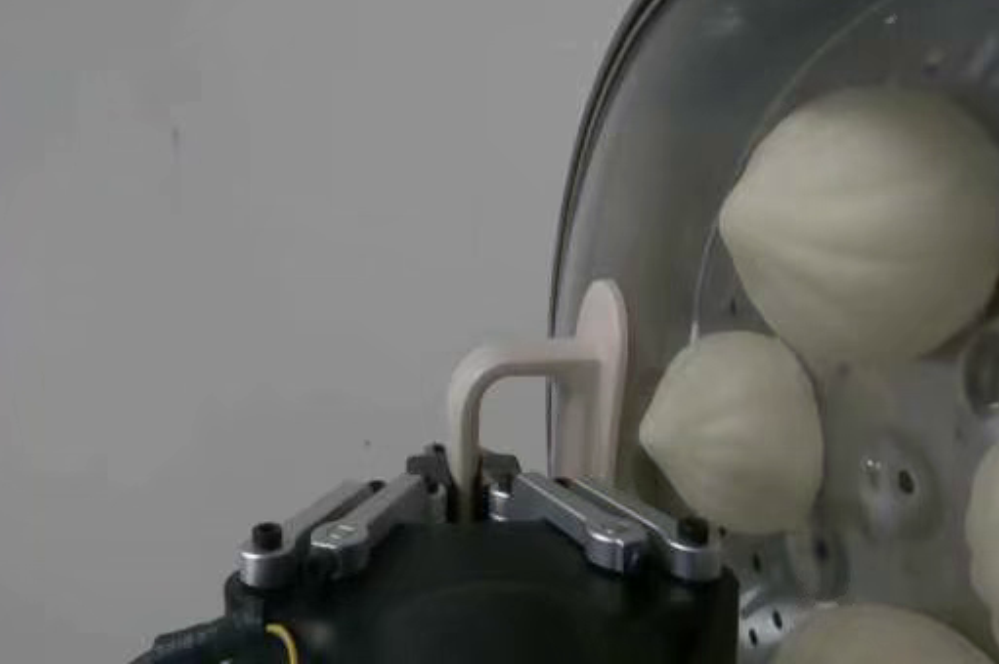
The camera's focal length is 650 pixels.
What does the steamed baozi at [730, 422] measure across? 6.5 cm
